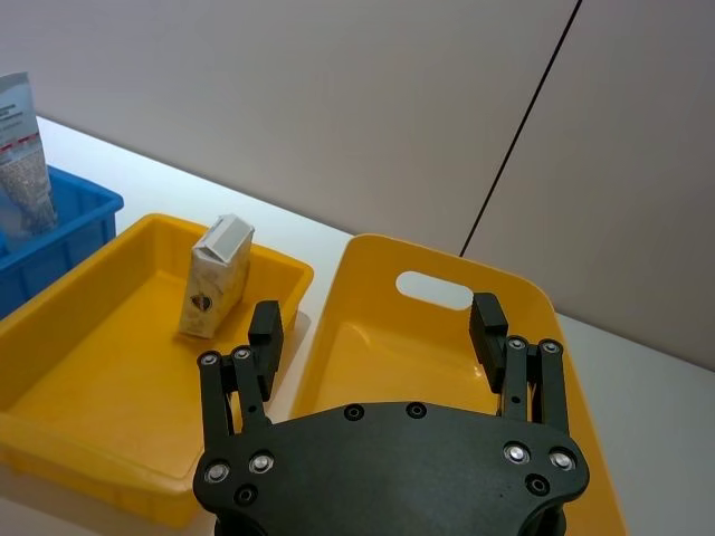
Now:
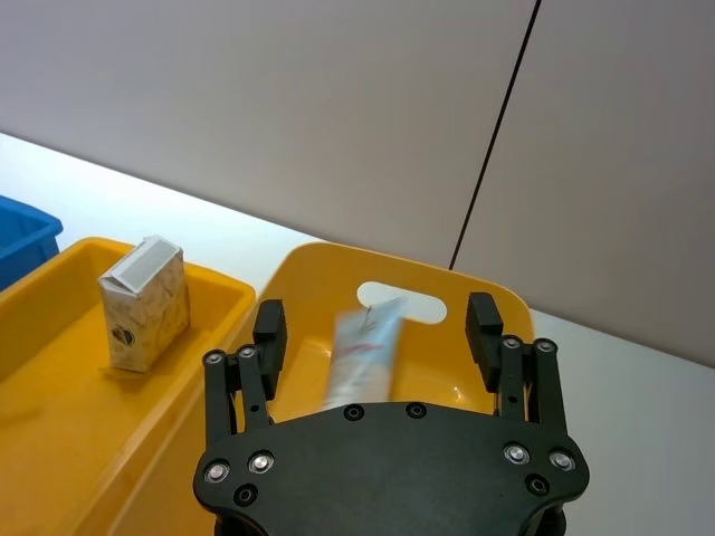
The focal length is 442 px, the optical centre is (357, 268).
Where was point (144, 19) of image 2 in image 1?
[197, 15]
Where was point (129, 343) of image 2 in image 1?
[204, 309]
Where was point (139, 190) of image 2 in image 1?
[165, 174]
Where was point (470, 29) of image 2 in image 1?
[501, 59]
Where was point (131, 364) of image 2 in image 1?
[200, 330]
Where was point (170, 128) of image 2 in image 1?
[204, 118]
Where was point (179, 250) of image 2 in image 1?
[252, 229]
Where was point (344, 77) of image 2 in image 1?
[384, 88]
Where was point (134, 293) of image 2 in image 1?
[224, 262]
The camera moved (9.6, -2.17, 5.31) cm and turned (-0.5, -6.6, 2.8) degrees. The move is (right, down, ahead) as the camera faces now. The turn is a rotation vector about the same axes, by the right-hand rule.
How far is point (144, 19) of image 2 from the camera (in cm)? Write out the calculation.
Match in image 1: (197, 15)
Lens distortion: small
With the camera's turn undone = (197, 15) rotated by (0.5, 6.6, -2.8) degrees = (240, 26)
Shift in x = 240 - 144 = 96 px
Pixels from centre = 240 - 357 = -117 px
Depth = (focal length * move right - pixels from centre * move ahead) / shift = (442 * 9.6 - (-117) * 5.31) / 96 = (4243.2 - (-621.27)) / 96 = 4864.47 / 96 = 50.7 cm
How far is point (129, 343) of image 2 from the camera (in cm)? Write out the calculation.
Match in image 1: (204, 309)
Lens distortion: small
With the camera's turn undone = (204, 309) rotated by (0.5, 6.6, -2.8) degrees = (261, 310)
Shift in x = 261 - 129 = 132 px
Pixels from centre = 261 - 357 = -96 px
Depth = (focal length * move right - pixels from centre * move ahead) / shift = (442 * 9.6 - (-96) * 5.31) / 132 = (4243.2 - (-509.76)) / 132 = 4752.96 / 132 = 36.0 cm
